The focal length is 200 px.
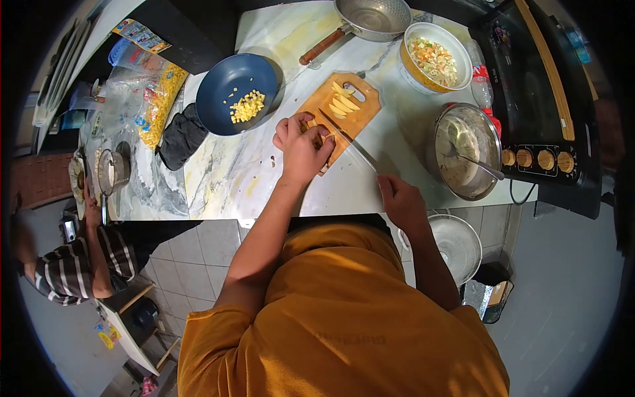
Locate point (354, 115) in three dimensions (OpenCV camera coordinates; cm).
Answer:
(7.2, -19.0, 39.9)

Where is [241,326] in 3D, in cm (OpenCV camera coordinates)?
(-10.8, 16.6, 22.7)

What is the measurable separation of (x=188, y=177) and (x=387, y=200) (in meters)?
0.482

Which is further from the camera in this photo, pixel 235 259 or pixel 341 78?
pixel 341 78

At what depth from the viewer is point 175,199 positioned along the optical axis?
0.462 m

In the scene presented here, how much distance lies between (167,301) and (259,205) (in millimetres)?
2323

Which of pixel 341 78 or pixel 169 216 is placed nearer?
pixel 341 78

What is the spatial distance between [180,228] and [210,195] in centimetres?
94.2

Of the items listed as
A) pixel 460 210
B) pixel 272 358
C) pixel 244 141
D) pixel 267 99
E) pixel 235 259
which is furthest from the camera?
pixel 460 210

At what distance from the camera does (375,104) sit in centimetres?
39.3

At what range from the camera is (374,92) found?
0.389 meters

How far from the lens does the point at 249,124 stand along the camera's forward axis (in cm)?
41.0

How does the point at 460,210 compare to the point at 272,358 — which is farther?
the point at 460,210

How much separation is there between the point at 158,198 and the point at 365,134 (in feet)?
1.957

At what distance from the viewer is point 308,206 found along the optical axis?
45.7cm

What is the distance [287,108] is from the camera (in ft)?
1.355

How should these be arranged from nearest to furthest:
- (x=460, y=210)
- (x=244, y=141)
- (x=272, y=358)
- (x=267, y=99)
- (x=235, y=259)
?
1. (x=272, y=358)
2. (x=235, y=259)
3. (x=267, y=99)
4. (x=244, y=141)
5. (x=460, y=210)

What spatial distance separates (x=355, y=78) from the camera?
1.255ft

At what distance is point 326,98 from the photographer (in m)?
0.390

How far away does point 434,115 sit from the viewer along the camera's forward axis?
406mm

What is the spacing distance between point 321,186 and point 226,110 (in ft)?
0.948

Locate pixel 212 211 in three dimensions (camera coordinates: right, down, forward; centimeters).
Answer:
(-27.3, 1.7, 46.5)

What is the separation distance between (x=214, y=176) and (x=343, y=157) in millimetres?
311
